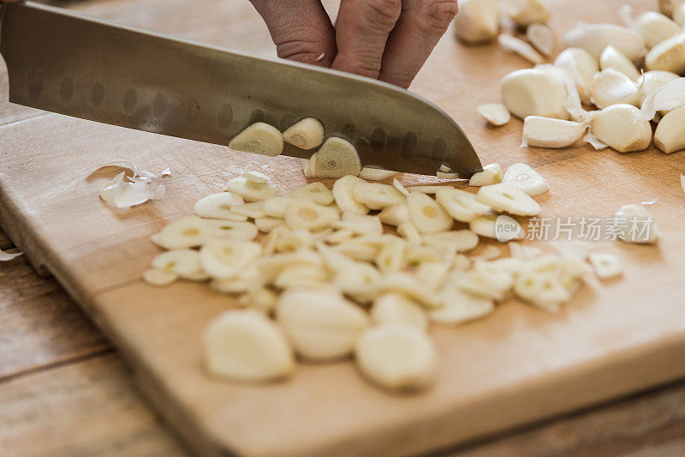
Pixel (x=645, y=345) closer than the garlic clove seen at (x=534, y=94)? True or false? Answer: True.
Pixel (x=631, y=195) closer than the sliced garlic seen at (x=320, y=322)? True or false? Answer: False.
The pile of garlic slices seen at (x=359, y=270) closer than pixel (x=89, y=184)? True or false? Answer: True.
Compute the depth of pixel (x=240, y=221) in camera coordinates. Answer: Depth: 38.0 centimetres.
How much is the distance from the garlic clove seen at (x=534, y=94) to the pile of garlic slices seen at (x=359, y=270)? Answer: Estimated: 14.1 centimetres.
